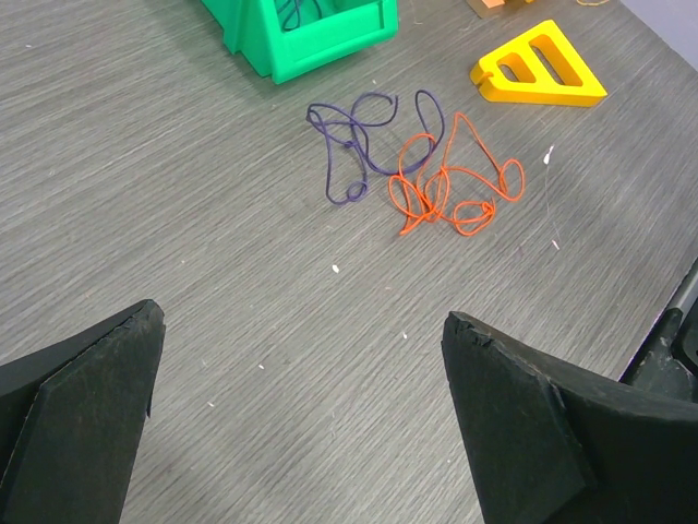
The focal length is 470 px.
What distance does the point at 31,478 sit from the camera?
74mm

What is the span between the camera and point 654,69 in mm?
535

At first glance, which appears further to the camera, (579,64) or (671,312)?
(579,64)

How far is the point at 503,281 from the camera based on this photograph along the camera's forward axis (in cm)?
35.2

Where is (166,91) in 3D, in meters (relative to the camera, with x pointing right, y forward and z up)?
(-0.128, 0.320, 0.120)

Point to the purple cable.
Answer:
(352,140)

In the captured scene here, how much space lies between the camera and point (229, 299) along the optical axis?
278mm

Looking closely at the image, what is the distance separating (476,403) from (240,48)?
31.9 cm

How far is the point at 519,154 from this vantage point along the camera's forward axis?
1.348 feet

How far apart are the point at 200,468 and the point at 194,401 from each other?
0.034 meters

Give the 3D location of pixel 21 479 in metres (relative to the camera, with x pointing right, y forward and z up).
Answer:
(-0.053, 0.071, -0.035)

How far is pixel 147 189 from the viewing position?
287mm

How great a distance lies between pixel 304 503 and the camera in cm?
24.8

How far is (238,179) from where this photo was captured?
31.1 centimetres

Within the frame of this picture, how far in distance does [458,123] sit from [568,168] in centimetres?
10.7

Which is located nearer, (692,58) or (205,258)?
(205,258)

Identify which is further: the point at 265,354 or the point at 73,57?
the point at 73,57

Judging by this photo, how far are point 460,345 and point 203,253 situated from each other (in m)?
0.194
